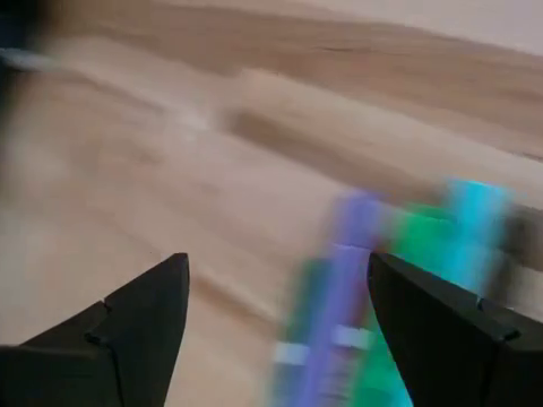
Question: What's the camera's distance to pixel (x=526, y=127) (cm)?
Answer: 17.2

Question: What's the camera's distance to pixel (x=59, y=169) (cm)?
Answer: 29.4

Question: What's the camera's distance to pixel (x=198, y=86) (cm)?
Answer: 24.4

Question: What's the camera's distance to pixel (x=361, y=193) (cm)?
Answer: 19.9

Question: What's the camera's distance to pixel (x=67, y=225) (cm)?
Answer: 28.7

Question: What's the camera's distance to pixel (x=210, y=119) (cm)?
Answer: 23.9

